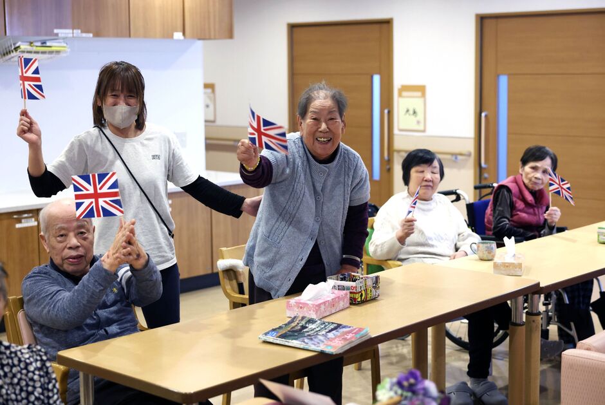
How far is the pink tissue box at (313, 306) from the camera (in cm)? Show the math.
Edges: (286, 311), (349, 300)
Actual size ≈ 21.7 cm
Size in the image = √((349 − 286)² + (311 − 300)²) = 64 px
Focal length ≈ 830 px
Distance from the camera = focal length × actual size ÷ size in the image = 830 × 21.7 ÷ 64 = 281.4 cm
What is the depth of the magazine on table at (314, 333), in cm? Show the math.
Edges: (259, 338), (369, 333)
Actual size ≈ 33.7 cm
Size in the image = √((369 − 259)² + (338 − 333)²) = 110 px
Distance from the camera = focal length × actual size ÷ size in the image = 830 × 33.7 ÷ 110 = 254.3 cm
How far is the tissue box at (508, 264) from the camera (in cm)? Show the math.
Edges: (492, 266), (523, 266)
Actual size ≈ 12.9 cm
Size in the image = 523 − 492 = 31 px
Distance from the camera = focal length × actual size ÷ size in the image = 830 × 12.9 ÷ 31 = 345.4 cm
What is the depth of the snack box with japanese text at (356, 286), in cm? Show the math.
Edges: (327, 279), (379, 279)
Actual size ≈ 19.0 cm
Size in the image = 379 − 327 = 52 px
Distance from the camera = focal length × actual size ÷ size in the image = 830 × 19.0 ÷ 52 = 303.3 cm
